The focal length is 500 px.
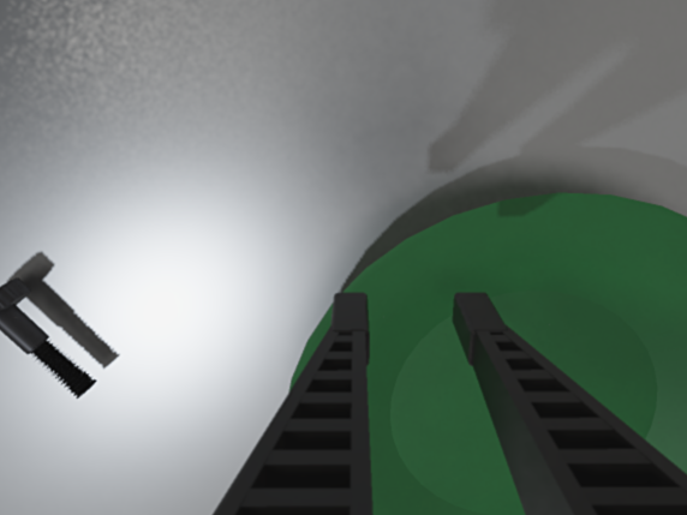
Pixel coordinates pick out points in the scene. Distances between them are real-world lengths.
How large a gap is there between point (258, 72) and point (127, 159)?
2.23 inches

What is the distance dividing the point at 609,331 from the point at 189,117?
0.176m

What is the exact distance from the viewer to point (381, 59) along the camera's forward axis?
0.166m

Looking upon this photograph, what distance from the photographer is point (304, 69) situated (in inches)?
6.62

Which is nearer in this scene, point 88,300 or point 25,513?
point 88,300

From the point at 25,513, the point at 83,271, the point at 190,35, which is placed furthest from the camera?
the point at 25,513

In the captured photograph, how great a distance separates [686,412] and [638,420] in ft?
0.059

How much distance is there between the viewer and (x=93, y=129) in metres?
0.177

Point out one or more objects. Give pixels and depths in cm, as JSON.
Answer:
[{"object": "bolt", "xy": [28, 334], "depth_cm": 18.7}, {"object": "plate", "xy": [583, 309], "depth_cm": 18.9}]

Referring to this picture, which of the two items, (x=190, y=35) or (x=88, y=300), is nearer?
(x=190, y=35)

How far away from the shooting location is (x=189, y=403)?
0.697 feet

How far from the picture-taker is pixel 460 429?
0.208 meters

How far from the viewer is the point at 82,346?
0.673ft

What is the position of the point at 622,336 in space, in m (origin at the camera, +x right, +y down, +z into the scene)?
(0.109, 0.031, 0.192)

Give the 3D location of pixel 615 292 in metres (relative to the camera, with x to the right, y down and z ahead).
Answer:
(0.101, 0.013, 0.183)

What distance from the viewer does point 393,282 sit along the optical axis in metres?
0.172

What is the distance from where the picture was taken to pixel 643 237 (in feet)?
0.537

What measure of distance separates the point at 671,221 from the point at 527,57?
7.1 centimetres
